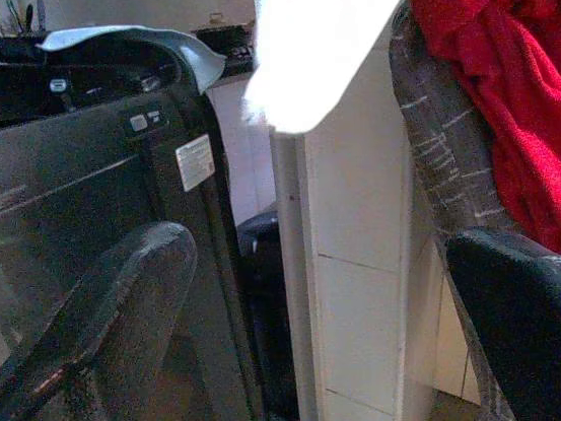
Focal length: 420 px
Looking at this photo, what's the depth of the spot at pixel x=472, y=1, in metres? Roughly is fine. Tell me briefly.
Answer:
Roughly 0.21 m.
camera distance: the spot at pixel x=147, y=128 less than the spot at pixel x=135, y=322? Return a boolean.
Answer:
false
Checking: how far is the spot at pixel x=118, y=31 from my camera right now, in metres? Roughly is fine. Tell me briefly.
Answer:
About 0.48 m from the camera.
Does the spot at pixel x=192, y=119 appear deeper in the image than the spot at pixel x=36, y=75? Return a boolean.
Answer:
false
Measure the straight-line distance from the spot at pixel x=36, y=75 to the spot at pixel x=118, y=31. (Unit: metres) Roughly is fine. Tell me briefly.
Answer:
0.13 m or so.
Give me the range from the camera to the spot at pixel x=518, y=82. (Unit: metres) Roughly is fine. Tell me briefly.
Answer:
Close to 0.22 m.
